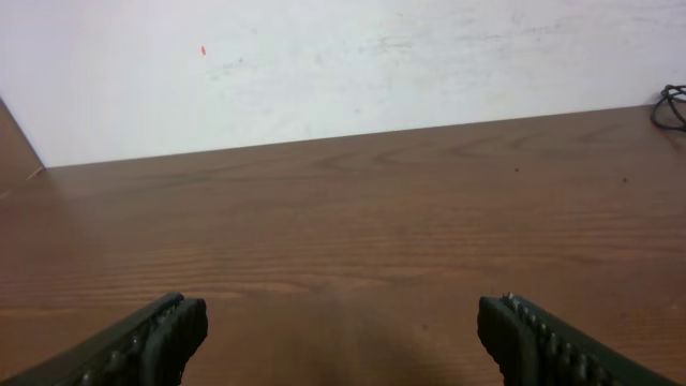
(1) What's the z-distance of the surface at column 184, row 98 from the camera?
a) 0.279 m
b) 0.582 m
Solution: b
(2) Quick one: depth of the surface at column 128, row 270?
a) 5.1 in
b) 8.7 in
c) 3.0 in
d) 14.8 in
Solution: d
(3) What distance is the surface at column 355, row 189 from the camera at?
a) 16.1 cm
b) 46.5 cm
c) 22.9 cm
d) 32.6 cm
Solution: b
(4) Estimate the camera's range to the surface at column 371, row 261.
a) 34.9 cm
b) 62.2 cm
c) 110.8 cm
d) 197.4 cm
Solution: a
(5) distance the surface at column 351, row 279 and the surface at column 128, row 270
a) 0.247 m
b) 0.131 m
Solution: a
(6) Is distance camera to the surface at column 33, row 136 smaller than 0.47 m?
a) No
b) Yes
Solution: a
